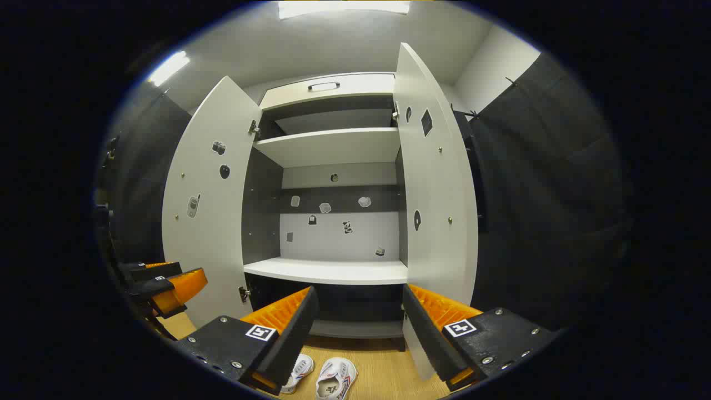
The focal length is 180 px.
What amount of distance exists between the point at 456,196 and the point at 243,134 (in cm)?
58.9

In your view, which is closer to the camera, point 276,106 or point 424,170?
point 424,170

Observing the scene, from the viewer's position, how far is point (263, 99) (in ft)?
1.732

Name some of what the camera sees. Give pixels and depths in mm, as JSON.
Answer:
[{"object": "cabinet", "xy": [333, 166], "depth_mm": 759}]

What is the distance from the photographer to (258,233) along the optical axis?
556 millimetres

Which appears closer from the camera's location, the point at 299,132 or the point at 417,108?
the point at 417,108

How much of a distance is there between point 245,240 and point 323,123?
1.991 feet

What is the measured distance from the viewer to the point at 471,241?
0.486 ft

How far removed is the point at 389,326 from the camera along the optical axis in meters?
0.407

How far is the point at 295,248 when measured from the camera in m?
0.713

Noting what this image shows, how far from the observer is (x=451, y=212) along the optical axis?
0.189 meters

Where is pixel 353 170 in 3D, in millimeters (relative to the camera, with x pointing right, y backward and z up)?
(-13, -751, 167)

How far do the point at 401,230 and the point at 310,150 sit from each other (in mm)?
476

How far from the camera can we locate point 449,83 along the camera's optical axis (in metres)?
1.608

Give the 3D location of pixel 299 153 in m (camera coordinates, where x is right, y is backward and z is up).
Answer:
(-0.218, -0.629, 0.223)

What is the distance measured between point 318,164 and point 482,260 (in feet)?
3.361

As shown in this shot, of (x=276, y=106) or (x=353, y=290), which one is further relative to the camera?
(x=353, y=290)

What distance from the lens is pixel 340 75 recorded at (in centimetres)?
55.0
